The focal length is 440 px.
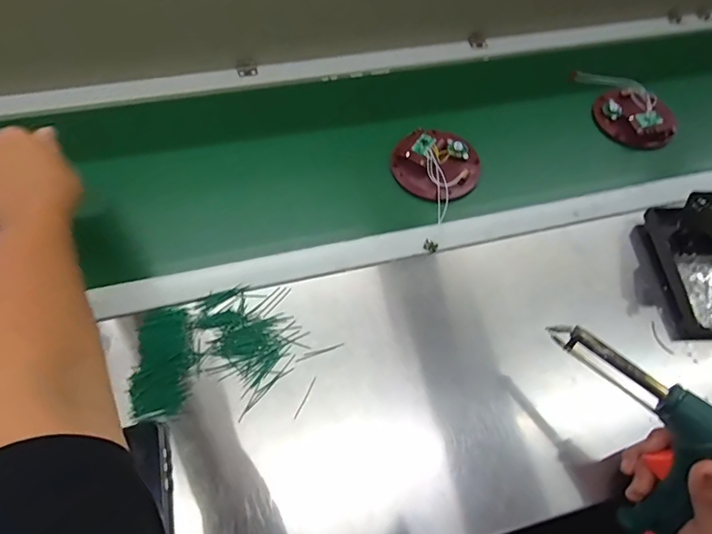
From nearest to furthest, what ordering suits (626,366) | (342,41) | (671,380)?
1. (626,366)
2. (671,380)
3. (342,41)

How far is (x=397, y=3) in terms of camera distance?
0.965m

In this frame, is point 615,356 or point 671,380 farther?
point 671,380

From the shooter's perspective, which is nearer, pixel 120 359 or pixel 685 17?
pixel 120 359

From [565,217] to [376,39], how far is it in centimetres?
67.9

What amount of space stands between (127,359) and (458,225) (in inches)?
15.68

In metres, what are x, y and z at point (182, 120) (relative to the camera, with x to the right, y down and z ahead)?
(-0.301, -0.258, 0.805)

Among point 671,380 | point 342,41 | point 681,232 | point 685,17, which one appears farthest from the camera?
point 342,41

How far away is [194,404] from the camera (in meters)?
0.562

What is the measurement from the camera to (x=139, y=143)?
0.809 meters

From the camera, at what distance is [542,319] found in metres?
0.530

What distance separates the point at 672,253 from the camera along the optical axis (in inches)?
19.65

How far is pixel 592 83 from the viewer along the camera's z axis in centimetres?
68.5

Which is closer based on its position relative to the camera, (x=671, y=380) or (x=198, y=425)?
(x=671, y=380)

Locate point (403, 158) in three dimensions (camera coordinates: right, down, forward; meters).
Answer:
(0.066, -0.147, 0.596)

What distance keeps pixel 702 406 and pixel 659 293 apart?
0.225m

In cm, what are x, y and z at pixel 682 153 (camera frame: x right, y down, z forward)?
(76.8, -26.7, 98.2)

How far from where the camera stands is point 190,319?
502 millimetres

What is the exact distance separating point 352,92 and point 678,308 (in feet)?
1.813

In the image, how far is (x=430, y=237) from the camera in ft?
1.775

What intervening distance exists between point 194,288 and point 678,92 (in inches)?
39.56

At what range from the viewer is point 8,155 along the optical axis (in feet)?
1.493

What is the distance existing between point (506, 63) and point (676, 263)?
16.88 inches
